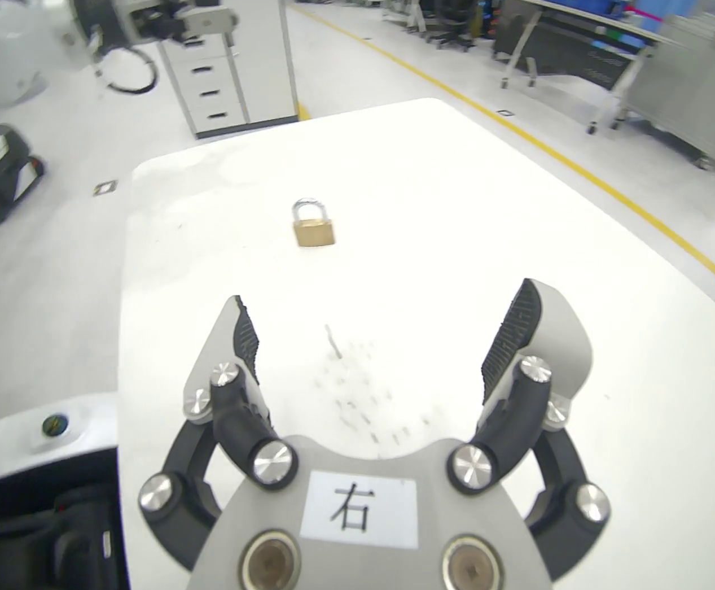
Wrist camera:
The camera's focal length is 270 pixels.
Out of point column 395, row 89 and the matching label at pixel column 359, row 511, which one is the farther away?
Point column 395, row 89

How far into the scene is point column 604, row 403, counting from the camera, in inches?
8.0 inches

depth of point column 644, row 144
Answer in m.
1.777 metres

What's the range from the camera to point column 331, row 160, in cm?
41.1 centimetres

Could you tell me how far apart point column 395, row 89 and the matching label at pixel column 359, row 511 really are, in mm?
2973 millimetres

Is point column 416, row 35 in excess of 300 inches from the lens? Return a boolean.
False

